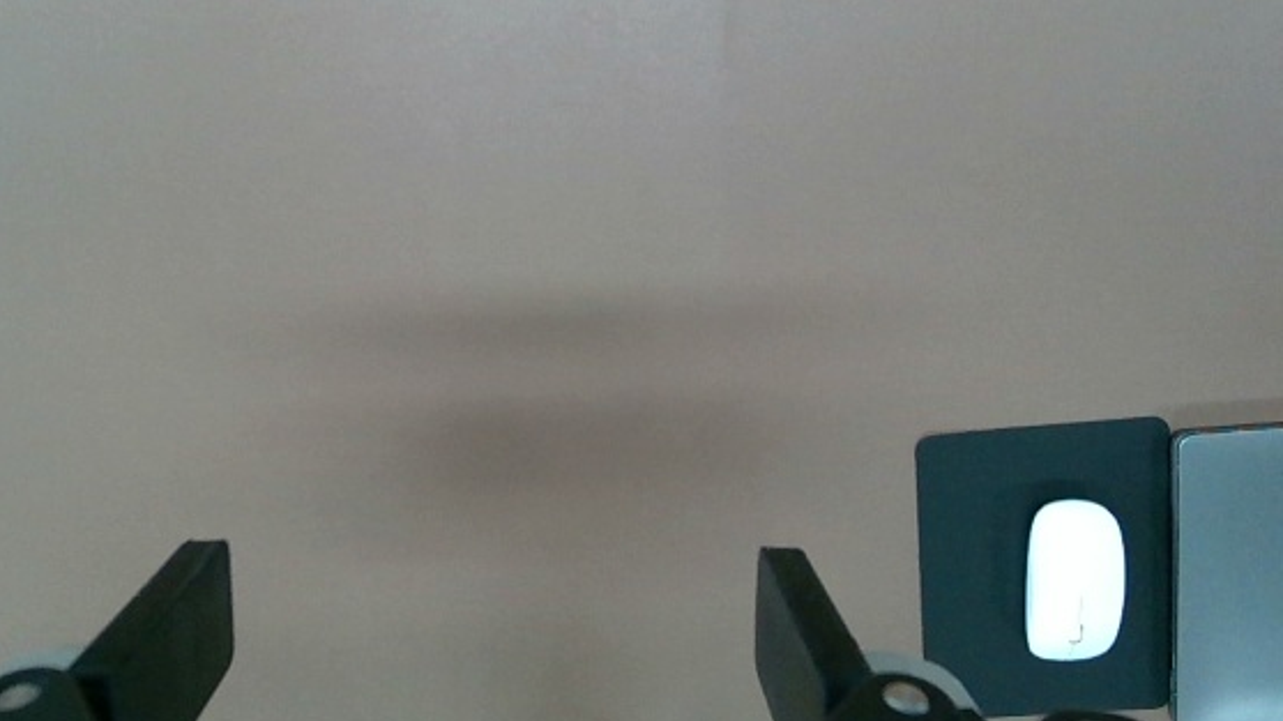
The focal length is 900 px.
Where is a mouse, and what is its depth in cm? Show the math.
Position in the image: (1076, 542)
Edges: (1028, 579), (1125, 579)
Size in the image = 1125 − 1028 = 97 px
Real size ≈ 6.1 cm
Distance from the camera = focal length × real size / size in the image = 900 × 6.1 / 97 = 56.6 cm
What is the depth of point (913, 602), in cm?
59.5
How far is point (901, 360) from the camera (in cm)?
57.1
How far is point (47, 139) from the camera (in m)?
0.575
